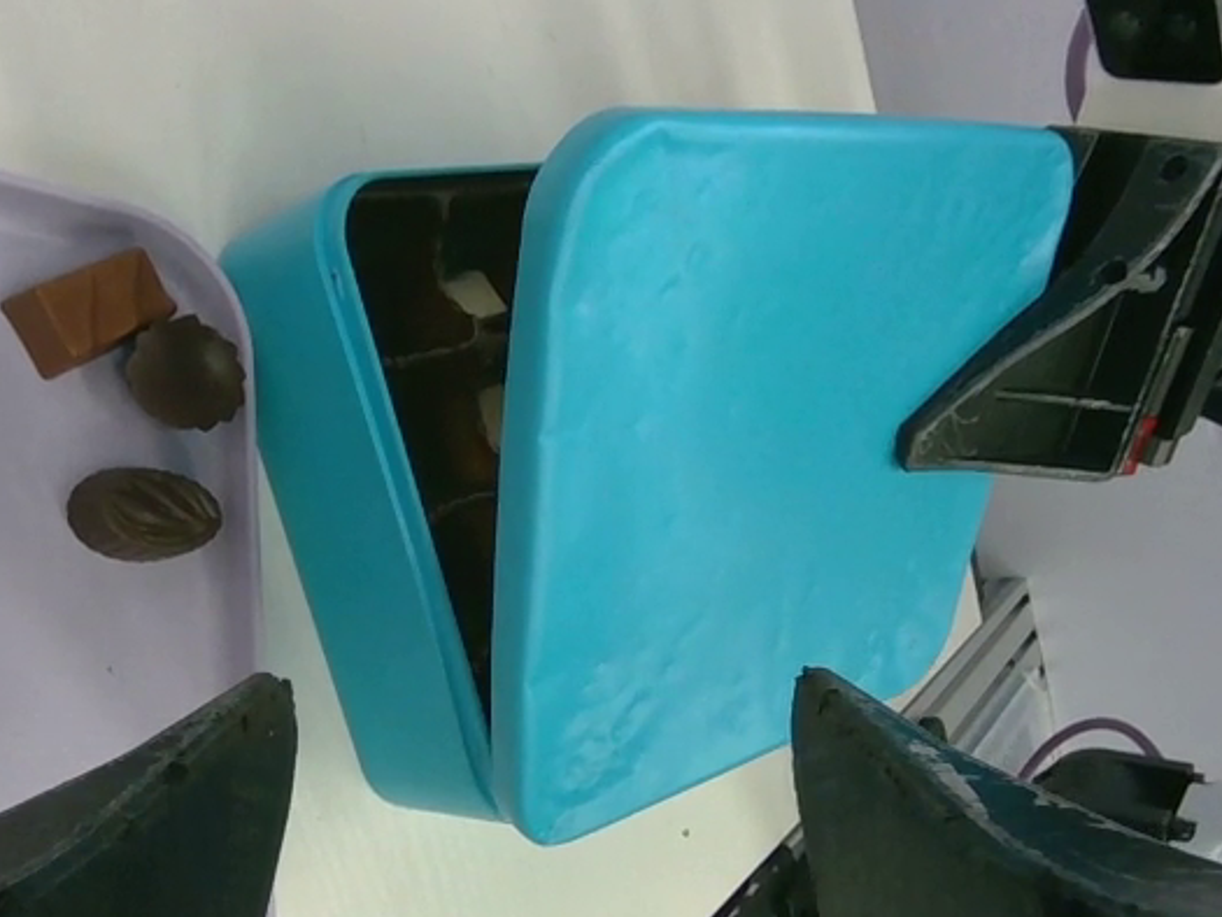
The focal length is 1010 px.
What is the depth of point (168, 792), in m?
0.10
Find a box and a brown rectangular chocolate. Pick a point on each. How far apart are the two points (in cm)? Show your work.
Box: at (583, 583), depth ≈ 23.6 cm
Brown rectangular chocolate: at (89, 308), depth ≈ 24.1 cm
Difference in the image plane ≈ 13.6 cm
Depth difference = 24.1 - 23.6 = 0.5 cm
Distance = sqrt(difference in the image plane^2 + depth difference^2) = sqrt(13.6^2 + 0.5^2) = 13.6 cm
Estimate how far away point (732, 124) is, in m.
0.20
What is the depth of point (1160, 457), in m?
0.32
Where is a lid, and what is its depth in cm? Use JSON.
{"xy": [780, 261], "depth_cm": 23.1}
